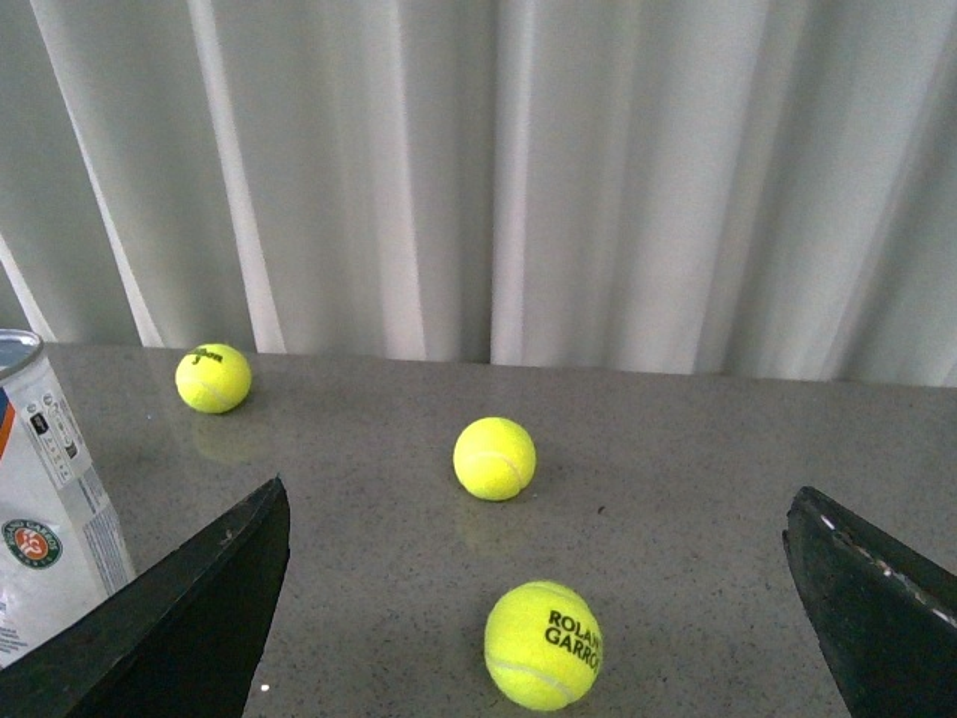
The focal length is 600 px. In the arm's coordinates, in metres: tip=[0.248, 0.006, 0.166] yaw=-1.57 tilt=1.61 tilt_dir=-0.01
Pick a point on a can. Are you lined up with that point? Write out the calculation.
Can: at (47, 495)
Spot straight below the gripper: below the image
Error right in the image ≈ -0.208 m
Error up in the image ≈ 0.133 m
Image right, in the arm's axes = (cos(yaw), sin(yaw)) = (cos(-1.57), sin(-1.57)) = (0.001, -1.000)
Image up, in the arm's axes = (-sin(yaw), cos(yaw)) = (1.000, 0.001)
Move = error right × image right + error up × image up = -0.208 × (0.001, -1.000) + 0.133 × (1.000, 0.001) = (0.133, 0.208) m
Target = tip + move = (0.248, 0.006) + (0.133, 0.208) = (0.381, 0.214) m
Length of the move = √(0.133² + 0.208²) = 0.247 m
Lined up (within 0.02 m)? 0.247 ≥ 0.02, so no
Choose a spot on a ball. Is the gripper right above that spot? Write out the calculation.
Ball: at (543, 646)
Spot straight below the gripper: below the image
Error right in the image ≈ 0.021 m
Error up in the image ≈ 0.134 m
Image right, in the arm's axes = (cos(yaw), sin(yaw)) = (cos(-1.57), sin(-1.57)) = (0.001, -1.000)
Image up, in the arm's axes = (-sin(yaw), cos(yaw)) = (1.000, 0.001)
Move = error right × image right + error up × image up = 0.021 × (0.001, -1.000) + 0.134 × (1.000, 0.001) = (0.134, -0.021) m
Target = tip + move = (0.248, 0.006) + (0.134, -0.021) = (0.382, -0.015) m
Length of the move = √(0.134² + (-0.021)²) = 0.136 m
Lined up (within 0.02 m)? 0.136 ≥ 0.02, so no
